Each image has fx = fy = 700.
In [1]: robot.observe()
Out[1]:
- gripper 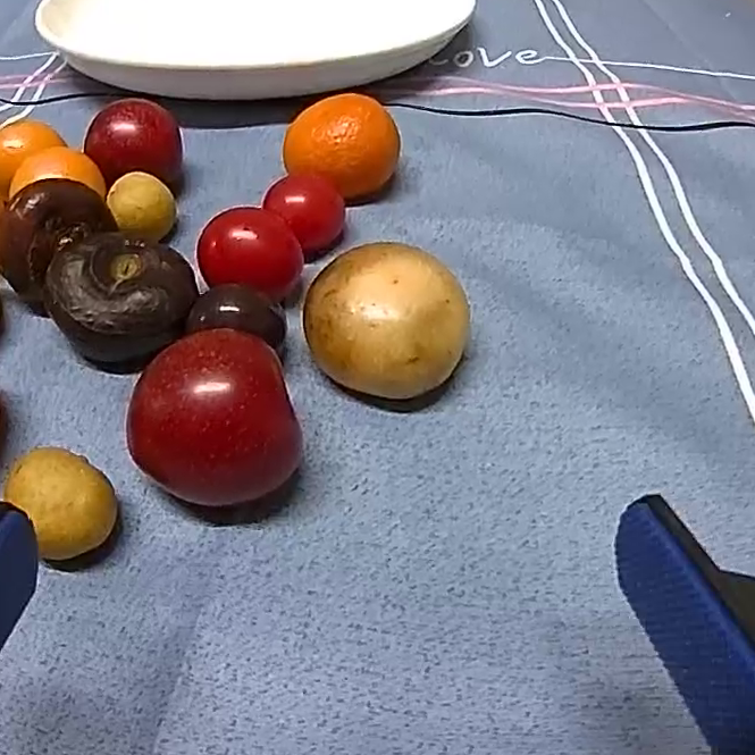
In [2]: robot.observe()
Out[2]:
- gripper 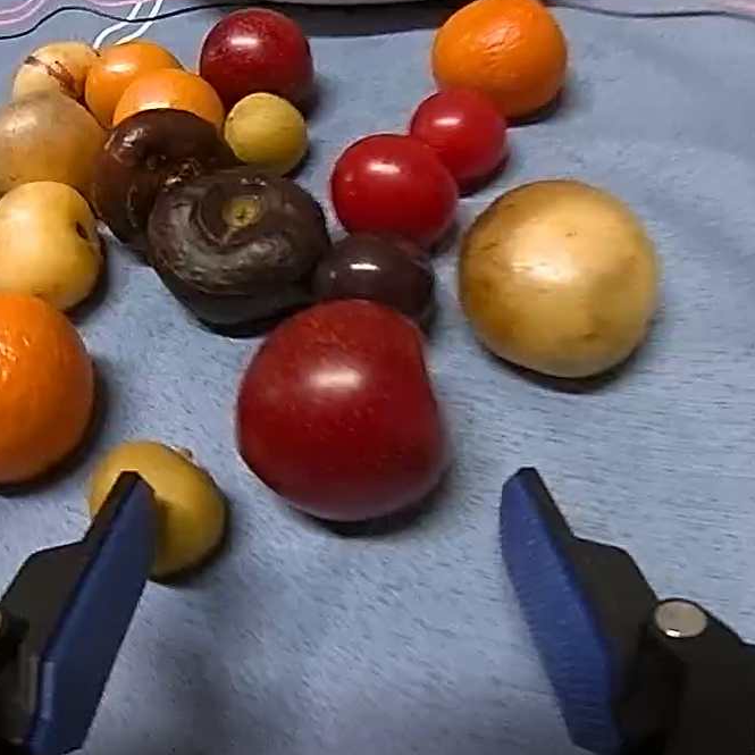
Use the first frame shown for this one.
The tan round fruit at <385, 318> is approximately 4.6 centimeters in width.
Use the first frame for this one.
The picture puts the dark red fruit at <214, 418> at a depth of 14.7 centimeters.
